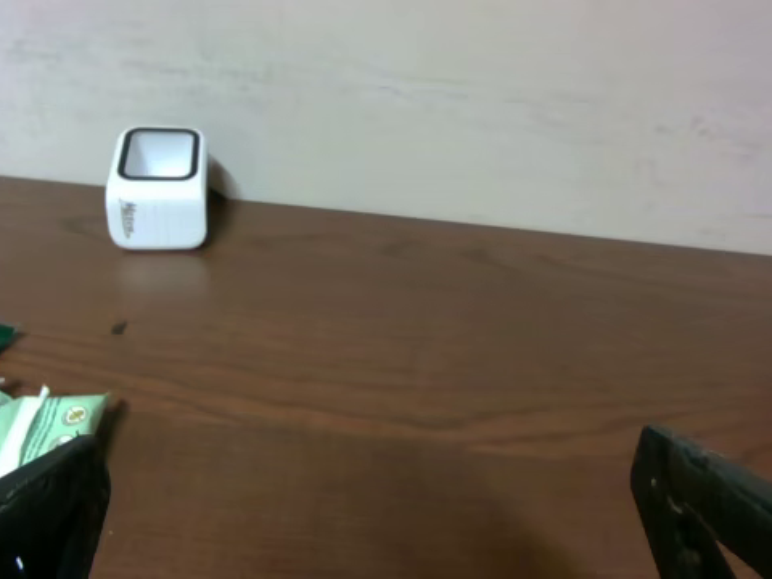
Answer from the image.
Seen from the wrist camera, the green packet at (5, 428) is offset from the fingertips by 19 centimetres to the left.
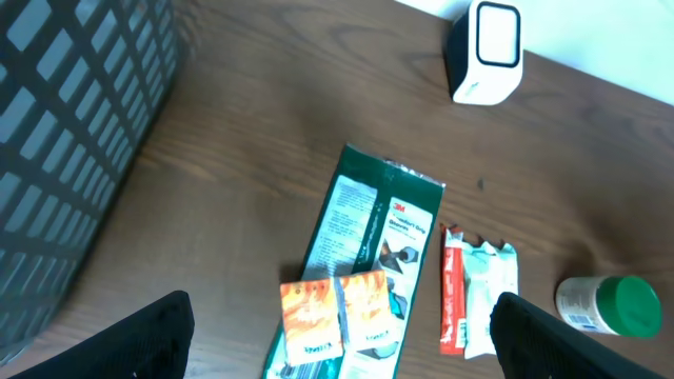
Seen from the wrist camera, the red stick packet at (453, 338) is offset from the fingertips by 13 centimetres to the right.
